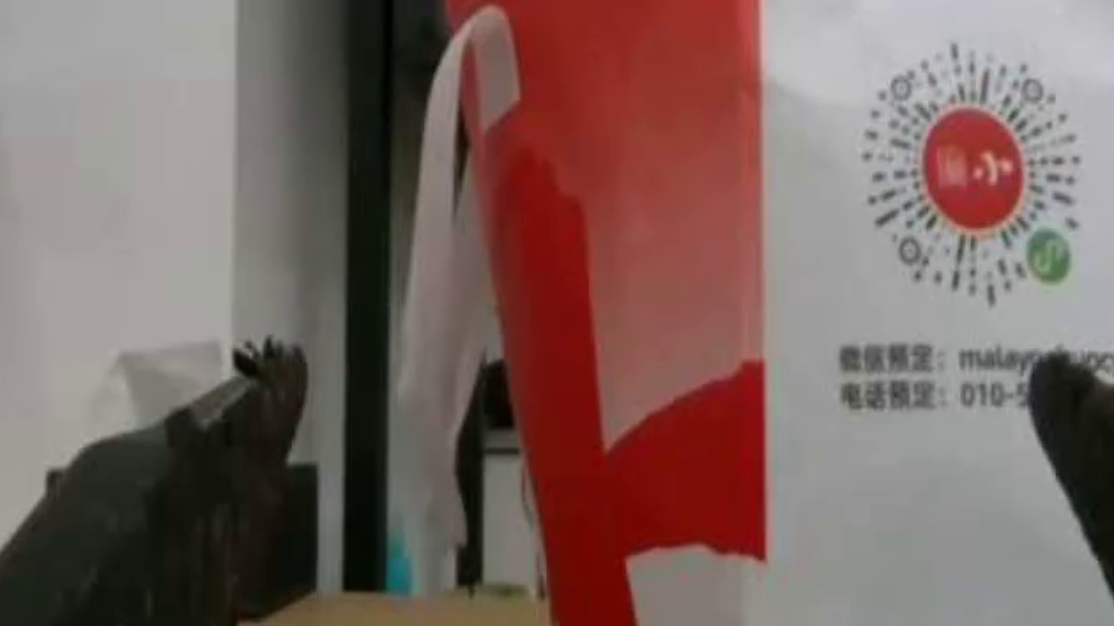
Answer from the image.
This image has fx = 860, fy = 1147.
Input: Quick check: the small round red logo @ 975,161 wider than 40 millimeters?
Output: No
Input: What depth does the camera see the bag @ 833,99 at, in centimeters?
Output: 19.1 centimeters
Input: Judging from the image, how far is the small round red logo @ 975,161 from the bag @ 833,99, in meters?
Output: 0.032 meters
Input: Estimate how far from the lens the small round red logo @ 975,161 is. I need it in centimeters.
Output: 18.5 centimeters
